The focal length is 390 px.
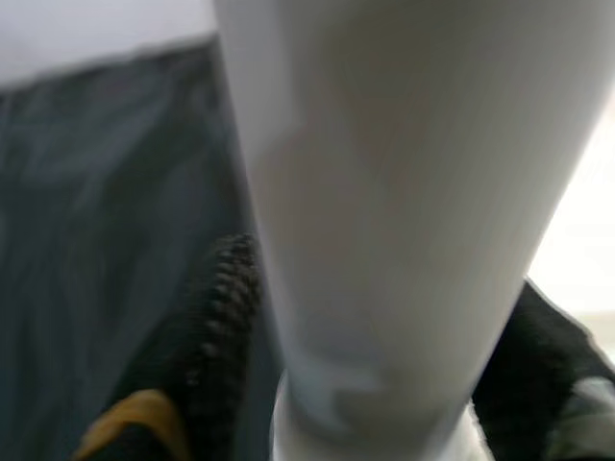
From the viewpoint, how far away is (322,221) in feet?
0.166

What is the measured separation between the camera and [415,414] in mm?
59

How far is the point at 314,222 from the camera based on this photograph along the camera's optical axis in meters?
0.051

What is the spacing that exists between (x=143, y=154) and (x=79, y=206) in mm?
68

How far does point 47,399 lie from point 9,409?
0.015 meters

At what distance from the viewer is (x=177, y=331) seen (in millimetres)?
61

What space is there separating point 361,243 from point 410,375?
0.021 metres

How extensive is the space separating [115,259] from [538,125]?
0.746 ft

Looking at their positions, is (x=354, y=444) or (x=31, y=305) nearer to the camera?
(x=354, y=444)

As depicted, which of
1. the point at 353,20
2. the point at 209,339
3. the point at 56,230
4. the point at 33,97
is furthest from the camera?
the point at 33,97

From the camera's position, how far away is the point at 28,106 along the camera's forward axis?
0.357 m

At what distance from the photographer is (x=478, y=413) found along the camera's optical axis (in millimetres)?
66

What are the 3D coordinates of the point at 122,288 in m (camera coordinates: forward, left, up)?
(0.207, 0.100, -0.033)

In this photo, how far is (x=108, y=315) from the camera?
0.640 ft

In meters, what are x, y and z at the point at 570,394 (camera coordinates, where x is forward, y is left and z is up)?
(0.055, -0.037, -0.024)

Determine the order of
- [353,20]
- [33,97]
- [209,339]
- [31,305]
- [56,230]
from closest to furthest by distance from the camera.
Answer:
[353,20] < [209,339] < [31,305] < [56,230] < [33,97]

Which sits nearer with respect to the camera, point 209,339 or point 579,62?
point 579,62

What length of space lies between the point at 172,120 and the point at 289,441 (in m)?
0.321

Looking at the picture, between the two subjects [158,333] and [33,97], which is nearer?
[158,333]

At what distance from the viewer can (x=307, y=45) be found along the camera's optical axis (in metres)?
0.040

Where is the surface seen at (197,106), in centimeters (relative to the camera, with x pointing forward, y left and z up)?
(36.1, 10.4, 11.2)

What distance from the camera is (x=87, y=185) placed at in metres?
0.271

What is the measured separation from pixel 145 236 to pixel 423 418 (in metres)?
0.212
